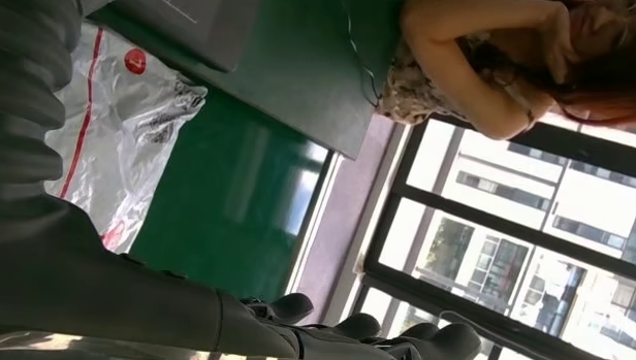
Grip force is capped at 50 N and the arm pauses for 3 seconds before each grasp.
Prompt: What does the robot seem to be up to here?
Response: Possibly handling a plastic bag

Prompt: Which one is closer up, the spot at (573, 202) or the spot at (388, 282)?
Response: spot at (573, 202)

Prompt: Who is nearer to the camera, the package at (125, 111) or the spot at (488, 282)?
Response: package at (125, 111)

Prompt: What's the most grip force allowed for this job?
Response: 50 N

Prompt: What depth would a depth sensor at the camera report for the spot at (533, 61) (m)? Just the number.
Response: 0.58

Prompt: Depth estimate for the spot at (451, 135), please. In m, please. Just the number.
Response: 2.25

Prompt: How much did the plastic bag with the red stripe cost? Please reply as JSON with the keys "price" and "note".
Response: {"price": null, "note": "The photo can't show what the bag cost, so I can't tell."}

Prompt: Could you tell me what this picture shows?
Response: A sideways view past a dark robotic hand shows a clear plastic bag with red markings near a green surface, with a person resting their head on a hand beside large windows that look out on pale buildings.

